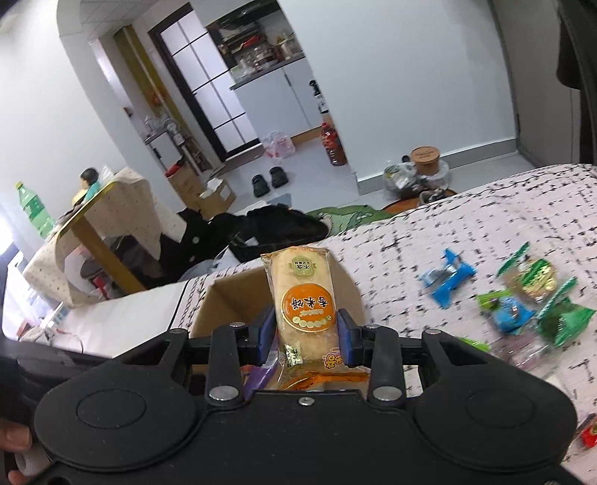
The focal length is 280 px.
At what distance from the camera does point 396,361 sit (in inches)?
2.80

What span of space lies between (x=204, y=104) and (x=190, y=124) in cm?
28.6

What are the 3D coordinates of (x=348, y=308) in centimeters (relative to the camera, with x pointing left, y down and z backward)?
(-3.8, 5.8, -24.9)

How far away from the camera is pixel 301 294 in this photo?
0.139m

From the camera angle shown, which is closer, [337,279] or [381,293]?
[337,279]

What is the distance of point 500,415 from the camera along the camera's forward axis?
40 millimetres

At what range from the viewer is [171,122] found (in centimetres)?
256.1

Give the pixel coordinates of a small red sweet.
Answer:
(588,435)

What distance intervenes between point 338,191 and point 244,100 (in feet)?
4.680

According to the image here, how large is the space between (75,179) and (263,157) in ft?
5.764

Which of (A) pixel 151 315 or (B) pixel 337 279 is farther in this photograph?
(A) pixel 151 315

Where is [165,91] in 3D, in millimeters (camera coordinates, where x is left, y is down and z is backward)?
(1618, -1745, -2504)

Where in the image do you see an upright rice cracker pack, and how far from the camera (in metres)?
(304, 306), 0.134 metres

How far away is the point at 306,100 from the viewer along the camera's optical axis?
2181 mm

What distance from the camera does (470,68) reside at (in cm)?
91.6

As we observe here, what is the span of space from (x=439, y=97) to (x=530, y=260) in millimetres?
1149

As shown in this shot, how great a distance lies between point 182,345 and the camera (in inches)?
3.12

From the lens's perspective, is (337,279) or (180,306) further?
(180,306)

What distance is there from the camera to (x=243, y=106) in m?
2.249

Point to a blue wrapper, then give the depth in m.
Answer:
(448, 280), 0.262 m
